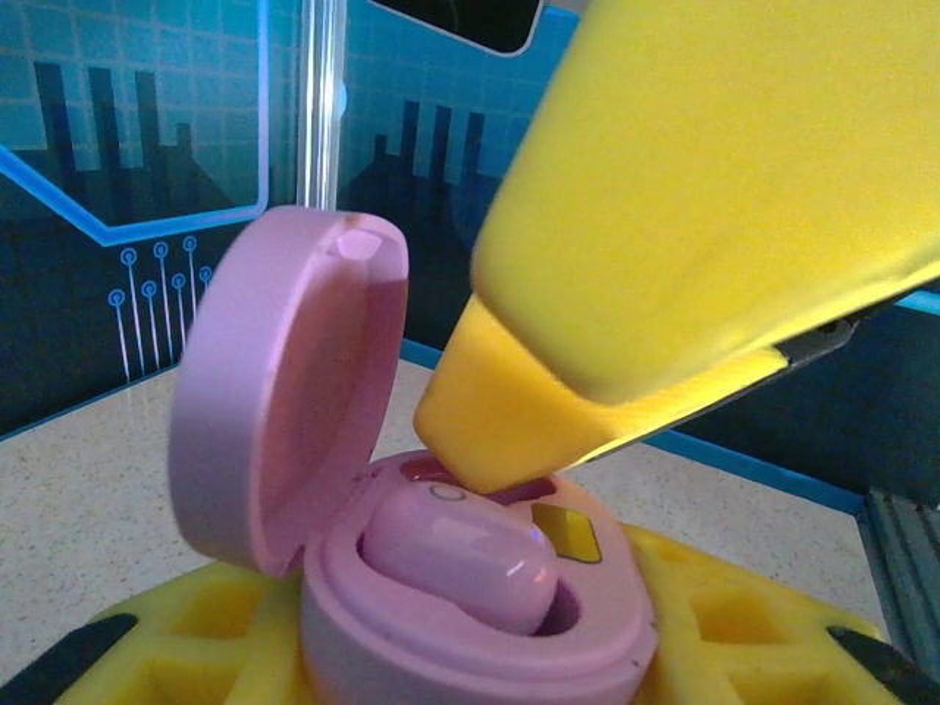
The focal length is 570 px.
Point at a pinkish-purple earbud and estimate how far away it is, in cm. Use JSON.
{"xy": [451, 544], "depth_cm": 5.5}
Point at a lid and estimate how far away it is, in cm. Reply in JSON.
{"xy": [246, 491], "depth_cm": 4.7}
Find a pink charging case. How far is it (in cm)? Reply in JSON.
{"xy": [250, 392], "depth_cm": 4.4}
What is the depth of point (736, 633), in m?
0.065
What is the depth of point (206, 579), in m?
0.068
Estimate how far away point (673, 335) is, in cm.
3.5
